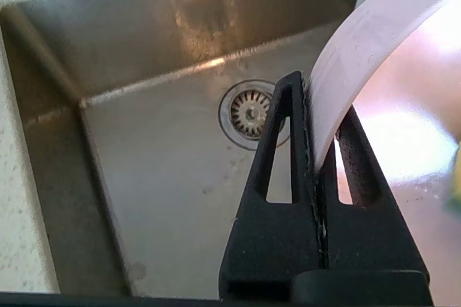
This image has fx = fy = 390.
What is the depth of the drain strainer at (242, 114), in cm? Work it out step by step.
Actual size ≈ 10.6 cm
Opposite edges: (235, 143), (251, 79)
Apparent size = √((251 - 235)² + (143 - 79)²) = 66 px
Depth = focal length × actual size / apparent size = 390 × 10.6 / 66 = 62.6 cm
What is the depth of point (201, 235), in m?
0.51
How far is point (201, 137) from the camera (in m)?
0.57
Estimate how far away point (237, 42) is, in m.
0.60
